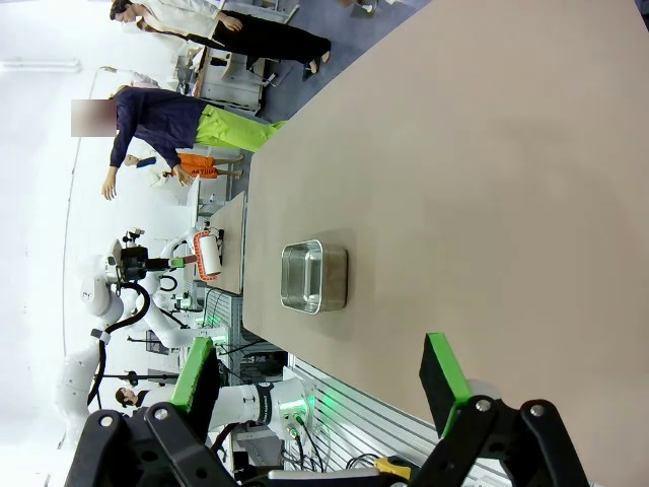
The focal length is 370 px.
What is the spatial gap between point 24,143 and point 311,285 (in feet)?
16.212

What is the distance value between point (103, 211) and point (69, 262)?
0.785 metres

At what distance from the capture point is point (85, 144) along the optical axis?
153.11 inches

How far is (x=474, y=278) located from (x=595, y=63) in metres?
0.265

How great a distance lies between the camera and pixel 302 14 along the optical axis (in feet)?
11.248

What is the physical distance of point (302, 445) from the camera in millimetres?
1018

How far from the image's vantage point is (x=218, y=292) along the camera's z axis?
2511 millimetres

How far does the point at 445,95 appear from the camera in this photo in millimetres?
437

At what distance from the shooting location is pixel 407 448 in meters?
0.652

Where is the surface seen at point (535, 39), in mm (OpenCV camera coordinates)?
(228, -228, 306)

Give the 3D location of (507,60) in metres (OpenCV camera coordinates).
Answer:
(0.207, -0.215, 0.345)

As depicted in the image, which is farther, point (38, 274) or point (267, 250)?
point (38, 274)

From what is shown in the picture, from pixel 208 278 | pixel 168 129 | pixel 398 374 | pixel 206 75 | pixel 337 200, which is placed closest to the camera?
pixel 398 374

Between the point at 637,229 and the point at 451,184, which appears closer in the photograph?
the point at 637,229

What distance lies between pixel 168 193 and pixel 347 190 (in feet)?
14.108

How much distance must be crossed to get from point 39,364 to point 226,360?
141.56 inches

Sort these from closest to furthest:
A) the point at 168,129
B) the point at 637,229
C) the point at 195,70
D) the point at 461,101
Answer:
the point at 637,229 → the point at 461,101 → the point at 168,129 → the point at 195,70

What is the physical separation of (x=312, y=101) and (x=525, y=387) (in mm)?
730

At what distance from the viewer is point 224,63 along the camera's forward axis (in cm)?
342.0

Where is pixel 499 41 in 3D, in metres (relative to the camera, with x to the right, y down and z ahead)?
(0.205, -0.246, 0.352)

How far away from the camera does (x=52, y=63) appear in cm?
352.6

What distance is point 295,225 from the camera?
85.0 centimetres

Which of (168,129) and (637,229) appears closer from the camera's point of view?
(637,229)
